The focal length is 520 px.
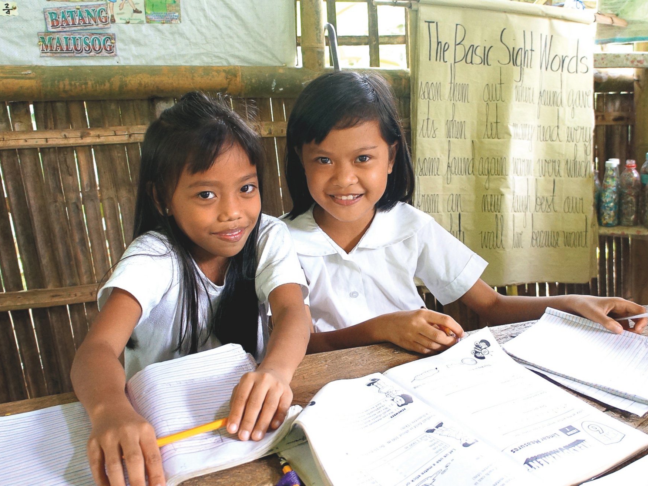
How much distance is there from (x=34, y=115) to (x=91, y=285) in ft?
2.59

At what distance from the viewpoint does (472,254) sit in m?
1.65

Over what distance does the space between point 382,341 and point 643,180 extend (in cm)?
183

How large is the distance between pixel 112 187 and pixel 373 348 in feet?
5.72

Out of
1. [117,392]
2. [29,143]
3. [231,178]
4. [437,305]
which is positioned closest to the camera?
[117,392]

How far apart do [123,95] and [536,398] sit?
6.70 feet

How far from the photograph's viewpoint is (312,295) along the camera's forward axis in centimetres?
158

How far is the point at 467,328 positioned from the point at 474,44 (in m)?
1.55

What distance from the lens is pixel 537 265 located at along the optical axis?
95.2 inches

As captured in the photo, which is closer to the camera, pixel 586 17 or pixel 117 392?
pixel 117 392

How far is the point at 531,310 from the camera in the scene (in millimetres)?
1439

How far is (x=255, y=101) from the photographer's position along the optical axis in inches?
97.0

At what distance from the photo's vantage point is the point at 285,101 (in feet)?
8.18

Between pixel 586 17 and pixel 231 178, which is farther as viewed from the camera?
pixel 586 17

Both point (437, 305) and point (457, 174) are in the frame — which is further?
point (437, 305)

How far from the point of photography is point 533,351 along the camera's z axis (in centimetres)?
103

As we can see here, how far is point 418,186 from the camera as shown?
227cm

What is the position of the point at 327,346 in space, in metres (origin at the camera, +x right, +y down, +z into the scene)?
(0.01, 0.28, 1.41)

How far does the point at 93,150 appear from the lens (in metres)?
2.34

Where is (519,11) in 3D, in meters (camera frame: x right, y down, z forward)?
(0.81, -0.96, 2.18)

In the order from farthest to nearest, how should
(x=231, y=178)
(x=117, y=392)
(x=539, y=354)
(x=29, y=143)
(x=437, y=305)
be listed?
(x=437, y=305)
(x=29, y=143)
(x=231, y=178)
(x=539, y=354)
(x=117, y=392)

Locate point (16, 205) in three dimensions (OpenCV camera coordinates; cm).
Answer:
(-136, -17, 231)

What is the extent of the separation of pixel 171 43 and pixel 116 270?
1.45 meters
